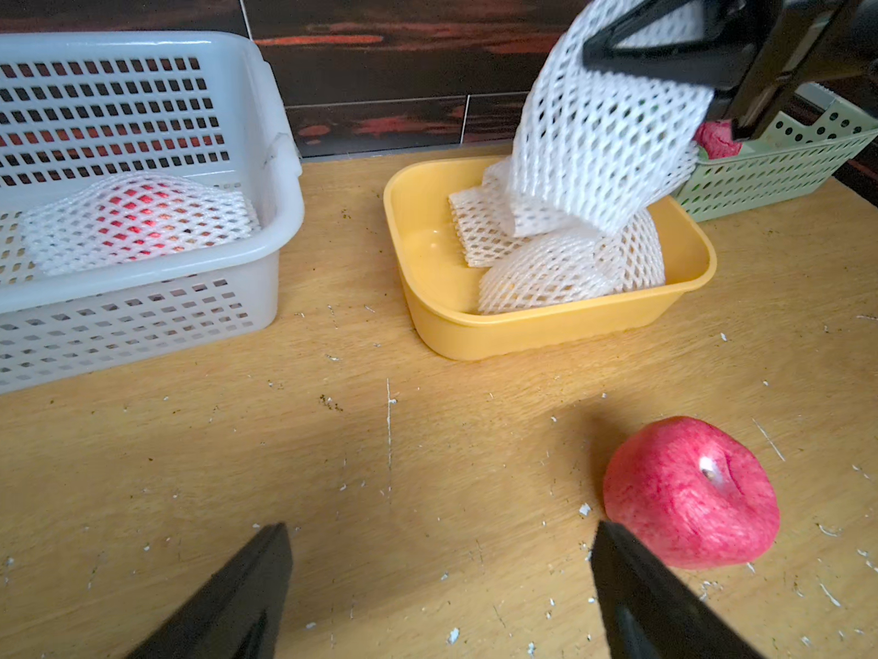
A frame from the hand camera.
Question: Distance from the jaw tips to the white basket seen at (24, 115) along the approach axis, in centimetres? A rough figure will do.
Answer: 26 cm forward.

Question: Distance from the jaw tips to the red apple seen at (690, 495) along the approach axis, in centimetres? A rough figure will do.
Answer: 6 cm forward.

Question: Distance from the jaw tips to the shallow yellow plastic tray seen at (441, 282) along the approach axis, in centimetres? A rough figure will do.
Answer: 24 cm forward.

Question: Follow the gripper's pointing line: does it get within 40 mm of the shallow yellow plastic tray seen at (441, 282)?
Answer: Yes

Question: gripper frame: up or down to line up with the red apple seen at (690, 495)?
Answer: In the end effector's frame, the vertical direction toward the red apple seen at (690, 495) is down.

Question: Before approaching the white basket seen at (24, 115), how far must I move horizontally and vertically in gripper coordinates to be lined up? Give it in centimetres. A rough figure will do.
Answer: Move the gripper 32 cm to the left and 10 cm up.

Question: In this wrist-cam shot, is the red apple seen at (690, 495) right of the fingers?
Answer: Yes

